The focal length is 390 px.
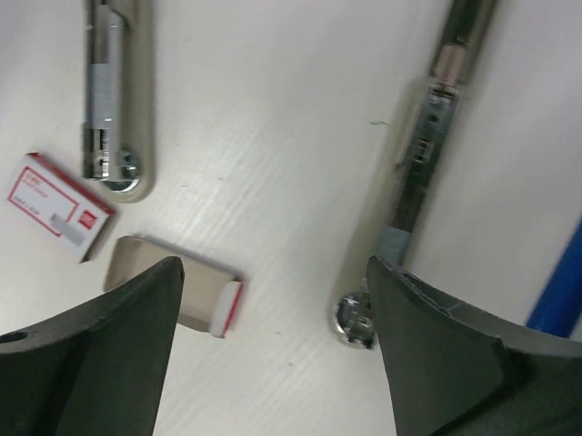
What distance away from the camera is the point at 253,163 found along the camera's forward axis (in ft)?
0.765

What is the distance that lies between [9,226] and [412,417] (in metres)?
0.279

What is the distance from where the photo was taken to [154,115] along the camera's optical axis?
24.0cm

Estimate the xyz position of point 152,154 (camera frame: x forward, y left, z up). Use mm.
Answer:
(242, 87, 39)

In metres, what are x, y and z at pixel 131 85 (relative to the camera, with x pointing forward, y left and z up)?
(0.229, 0.095, 0.078)

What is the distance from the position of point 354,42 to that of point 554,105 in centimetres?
11.0

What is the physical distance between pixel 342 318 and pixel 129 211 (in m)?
0.148

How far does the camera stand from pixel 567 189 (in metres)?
0.210

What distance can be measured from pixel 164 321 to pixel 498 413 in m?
0.094

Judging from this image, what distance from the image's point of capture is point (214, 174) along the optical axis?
23.7cm

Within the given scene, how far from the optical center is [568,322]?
0.673 feet

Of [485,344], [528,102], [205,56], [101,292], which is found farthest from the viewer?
[101,292]

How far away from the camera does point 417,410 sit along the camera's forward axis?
100 mm

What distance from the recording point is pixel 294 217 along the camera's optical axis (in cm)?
23.3

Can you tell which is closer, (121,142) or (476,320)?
(476,320)

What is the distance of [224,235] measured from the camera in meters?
0.240

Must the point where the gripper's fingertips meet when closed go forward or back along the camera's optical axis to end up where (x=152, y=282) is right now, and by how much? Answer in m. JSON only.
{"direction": "back", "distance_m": 0.038}

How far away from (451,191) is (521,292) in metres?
0.067

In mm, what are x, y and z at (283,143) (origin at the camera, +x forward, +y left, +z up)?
(230, 5, 44)

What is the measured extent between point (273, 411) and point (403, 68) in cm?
21.8

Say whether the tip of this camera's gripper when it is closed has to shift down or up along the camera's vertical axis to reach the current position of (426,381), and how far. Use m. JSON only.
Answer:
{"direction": "down", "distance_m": 0.022}

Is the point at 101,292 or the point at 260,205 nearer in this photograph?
the point at 260,205

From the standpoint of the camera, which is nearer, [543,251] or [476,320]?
[476,320]

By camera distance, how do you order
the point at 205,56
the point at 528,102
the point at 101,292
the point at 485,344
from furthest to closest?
the point at 101,292 > the point at 205,56 > the point at 528,102 > the point at 485,344

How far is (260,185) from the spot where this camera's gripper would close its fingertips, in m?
0.093

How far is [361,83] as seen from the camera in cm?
22.1

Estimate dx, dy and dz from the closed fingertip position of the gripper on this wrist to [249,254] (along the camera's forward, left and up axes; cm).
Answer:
(8.9, 1.9, -0.5)
